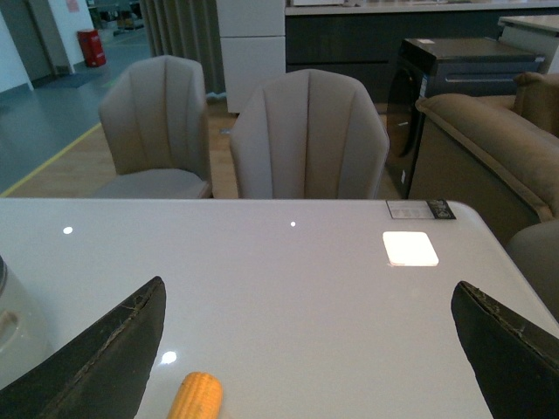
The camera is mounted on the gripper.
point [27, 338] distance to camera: 41 centimetres.
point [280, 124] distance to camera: 103 centimetres.
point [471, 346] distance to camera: 9 centimetres.
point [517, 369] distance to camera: 8 centimetres.
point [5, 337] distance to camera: 37 centimetres.
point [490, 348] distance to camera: 8 centimetres.
